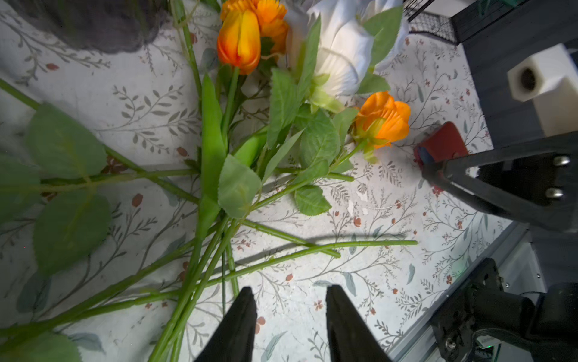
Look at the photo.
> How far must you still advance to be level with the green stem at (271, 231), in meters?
About 0.093 meters
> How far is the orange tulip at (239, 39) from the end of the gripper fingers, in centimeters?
About 16.0 centimeters
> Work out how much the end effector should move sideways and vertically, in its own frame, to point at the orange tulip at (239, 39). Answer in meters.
Left by 0.036 meters, up by 0.107 meters
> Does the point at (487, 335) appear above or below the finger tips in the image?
Below
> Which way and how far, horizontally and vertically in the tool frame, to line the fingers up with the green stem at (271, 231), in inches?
Left by 0.6 inches, down by 1.7 inches
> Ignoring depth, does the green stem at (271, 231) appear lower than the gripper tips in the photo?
No
